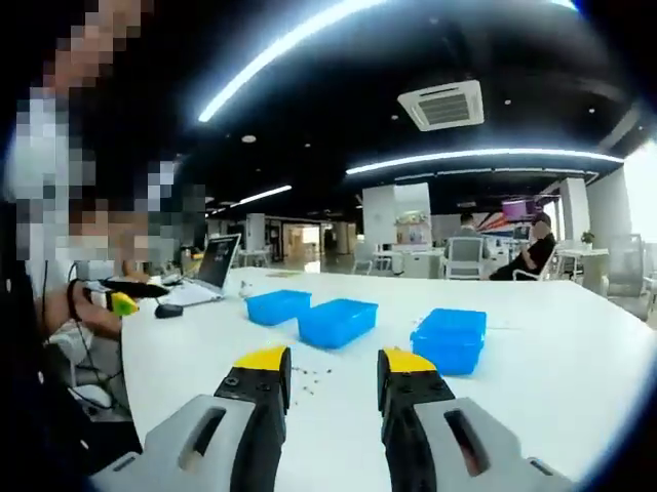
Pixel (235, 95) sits 1.86 m from the camera.
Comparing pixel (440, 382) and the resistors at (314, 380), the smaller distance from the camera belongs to pixel (440, 382).
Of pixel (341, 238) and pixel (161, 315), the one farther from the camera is pixel (341, 238).
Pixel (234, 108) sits 2.10 m from the camera.
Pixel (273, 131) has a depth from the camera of 2.80 m.
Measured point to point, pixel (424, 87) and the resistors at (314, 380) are 2.40 m apart.
